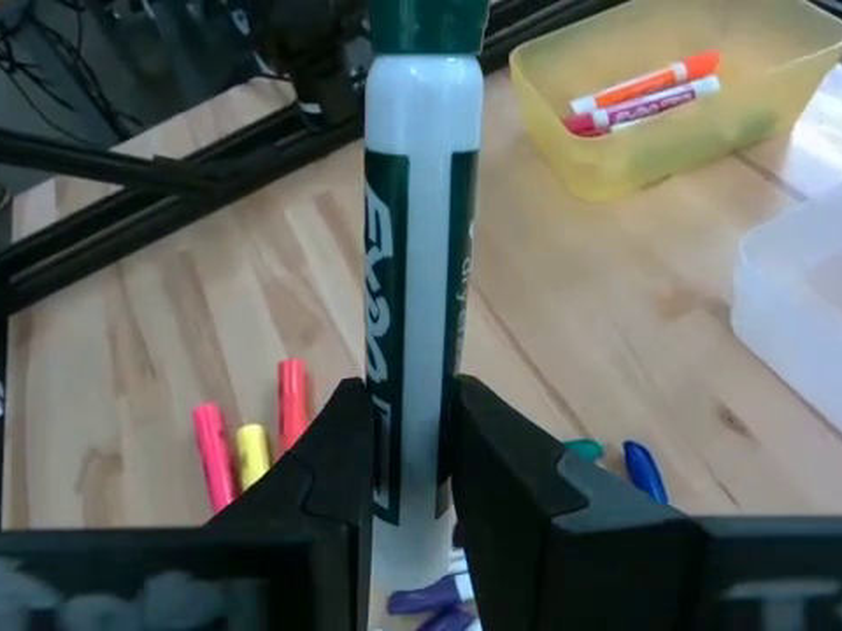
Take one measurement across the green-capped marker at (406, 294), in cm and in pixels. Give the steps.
Actual span ≈ 1.6 cm
Opposite edges: (364, 293), (465, 297)
Span in pixels = sqrt((465 - 364)^2 + (297 - 293)^2) = 101 px
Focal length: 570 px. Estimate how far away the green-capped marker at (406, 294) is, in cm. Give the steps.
Distance from the camera = focal length * actual span / span in pixels = 570 * 1.6 / 101 = 9.0 cm
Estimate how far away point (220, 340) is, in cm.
43.7
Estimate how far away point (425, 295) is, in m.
0.088
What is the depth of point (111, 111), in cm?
148.4
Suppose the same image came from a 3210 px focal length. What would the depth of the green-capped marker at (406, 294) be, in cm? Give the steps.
Distance from the camera = focal length * actual span / span in pixels = 3210 * 1.6 / 101 = 50.9 cm
